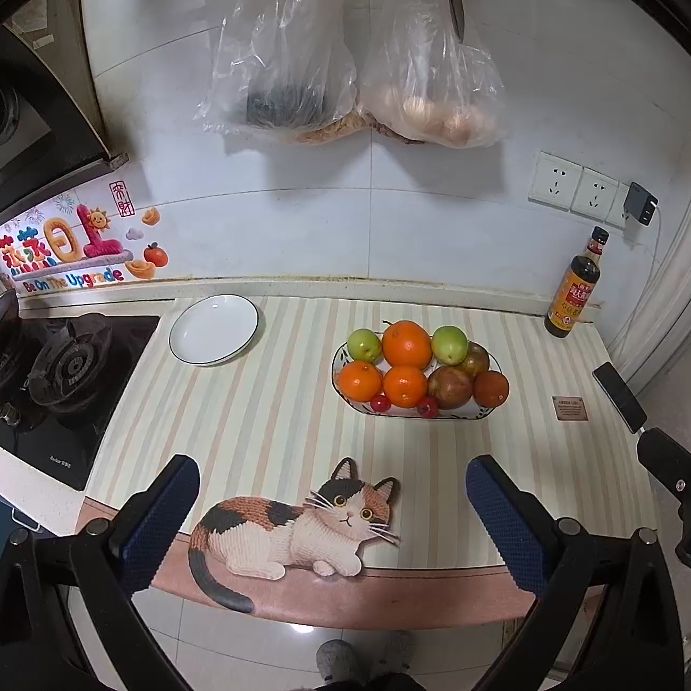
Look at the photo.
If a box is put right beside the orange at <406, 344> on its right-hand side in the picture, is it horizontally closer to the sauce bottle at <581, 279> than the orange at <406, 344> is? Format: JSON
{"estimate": "yes"}
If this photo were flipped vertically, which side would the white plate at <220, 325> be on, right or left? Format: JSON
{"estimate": "left"}
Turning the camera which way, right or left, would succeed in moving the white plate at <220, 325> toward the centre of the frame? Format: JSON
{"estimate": "left"}
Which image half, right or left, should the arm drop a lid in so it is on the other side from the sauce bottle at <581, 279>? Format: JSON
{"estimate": "left"}
